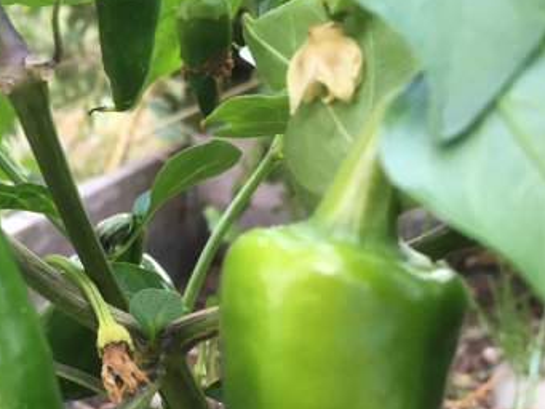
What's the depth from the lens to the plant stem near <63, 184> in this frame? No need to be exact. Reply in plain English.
Relative to the camera, the plant stem near <63, 184> sits at a depth of 362 millimeters.

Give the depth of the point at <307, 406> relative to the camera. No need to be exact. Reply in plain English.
The camera sees the point at <307, 406> at a depth of 302 millimeters.

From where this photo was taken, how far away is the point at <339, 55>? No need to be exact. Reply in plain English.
The point at <339, 55> is at a depth of 340 millimeters.

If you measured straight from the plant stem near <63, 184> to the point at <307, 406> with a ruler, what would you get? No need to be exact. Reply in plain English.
The actual distance between the plant stem near <63, 184> and the point at <307, 406> is close to 89 millimeters.

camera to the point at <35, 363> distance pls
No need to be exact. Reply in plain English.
The camera sees the point at <35, 363> at a depth of 316 millimeters.

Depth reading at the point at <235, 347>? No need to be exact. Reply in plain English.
Looking through the camera, the point at <235, 347> is about 311 millimeters away.

